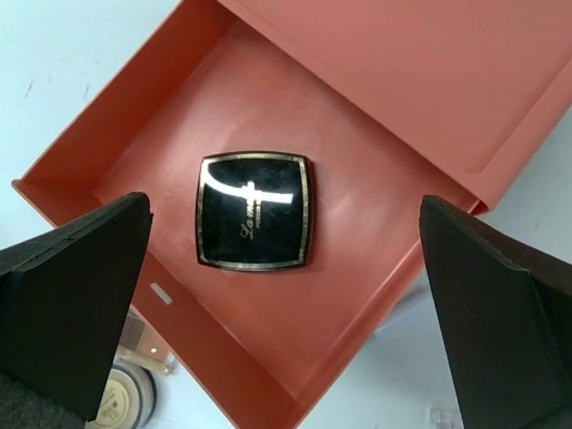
[request] Would cropping away the right half of this picture keep the part of the coral drawer box at (398,22) in view?
[reply] no
[request] A point further along the ray from the round compact at (128,399) past the black compact at (254,195) lies on which side of the black compact at (254,195), left or right?
[reply] right
[request] If the image were cropped to keep only x >= width / 2, would the round compact at (128,399) be cut out?
[reply] yes
[request] Which way should the gripper drift, left or right, to steer clear of the coral drawer box at (398,22)?
[reply] left
[request] After turning the picture upside down, would the round compact at (128,399) end up nearer the bottom edge than the black compact at (254,195)?
[reply] no
